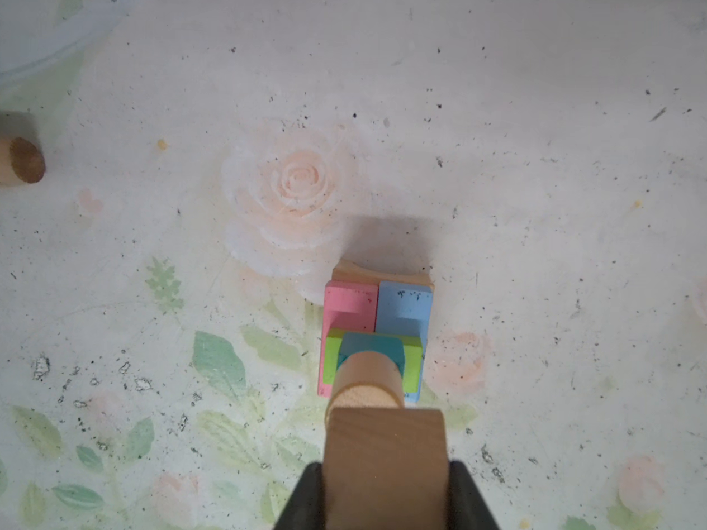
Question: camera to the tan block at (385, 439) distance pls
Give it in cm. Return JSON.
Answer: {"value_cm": 9.1}

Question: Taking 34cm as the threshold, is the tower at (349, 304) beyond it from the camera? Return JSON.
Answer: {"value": false}

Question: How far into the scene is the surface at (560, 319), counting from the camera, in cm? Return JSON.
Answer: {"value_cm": 23.8}

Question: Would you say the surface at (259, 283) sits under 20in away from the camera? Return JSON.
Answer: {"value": true}

